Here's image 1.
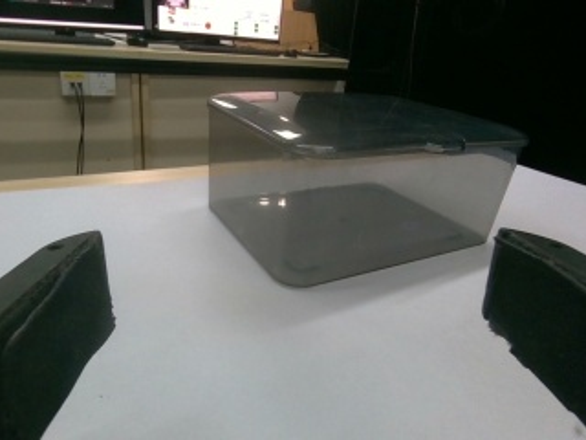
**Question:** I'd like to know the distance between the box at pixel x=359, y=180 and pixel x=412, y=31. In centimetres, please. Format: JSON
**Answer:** {"result_cm": 138.5}

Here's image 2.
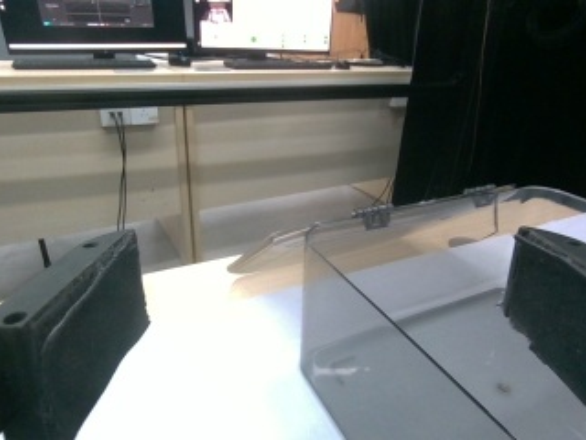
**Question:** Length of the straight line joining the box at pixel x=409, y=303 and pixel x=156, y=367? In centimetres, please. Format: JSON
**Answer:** {"result_cm": 20.1}

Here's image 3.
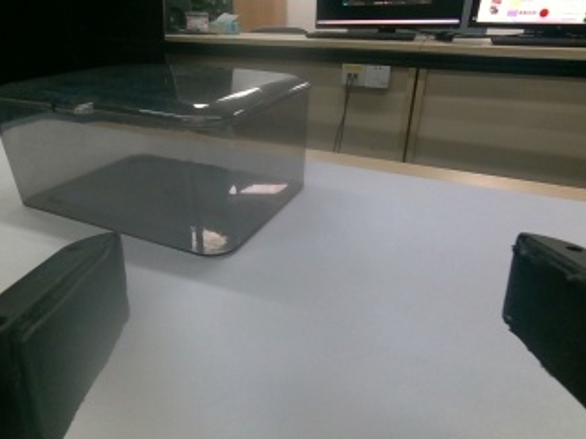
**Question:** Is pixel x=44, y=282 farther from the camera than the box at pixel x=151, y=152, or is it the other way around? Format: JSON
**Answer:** {"result": "box at pixel x=151, y=152"}

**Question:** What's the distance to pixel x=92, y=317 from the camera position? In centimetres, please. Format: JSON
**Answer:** {"result_cm": 7.3}

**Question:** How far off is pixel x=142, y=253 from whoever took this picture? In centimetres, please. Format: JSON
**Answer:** {"result_cm": 28.5}

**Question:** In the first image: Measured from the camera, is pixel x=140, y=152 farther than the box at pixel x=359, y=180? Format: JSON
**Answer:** {"result": true}

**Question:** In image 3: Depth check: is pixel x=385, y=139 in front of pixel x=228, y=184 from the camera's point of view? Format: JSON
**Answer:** {"result": false}

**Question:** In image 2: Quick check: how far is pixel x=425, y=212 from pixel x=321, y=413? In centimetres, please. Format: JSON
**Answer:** {"result_cm": 15.2}

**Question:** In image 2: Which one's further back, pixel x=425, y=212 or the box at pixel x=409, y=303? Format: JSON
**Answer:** {"result": "box at pixel x=409, y=303"}

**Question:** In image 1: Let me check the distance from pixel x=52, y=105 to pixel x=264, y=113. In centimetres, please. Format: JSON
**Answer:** {"result_cm": 125.6}

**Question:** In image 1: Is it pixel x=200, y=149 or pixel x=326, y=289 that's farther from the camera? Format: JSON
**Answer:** {"result": "pixel x=200, y=149"}

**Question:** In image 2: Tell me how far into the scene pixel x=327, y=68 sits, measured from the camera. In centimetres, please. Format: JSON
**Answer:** {"result_cm": 162.8}

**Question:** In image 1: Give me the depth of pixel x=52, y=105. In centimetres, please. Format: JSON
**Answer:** {"result_cm": 124.1}

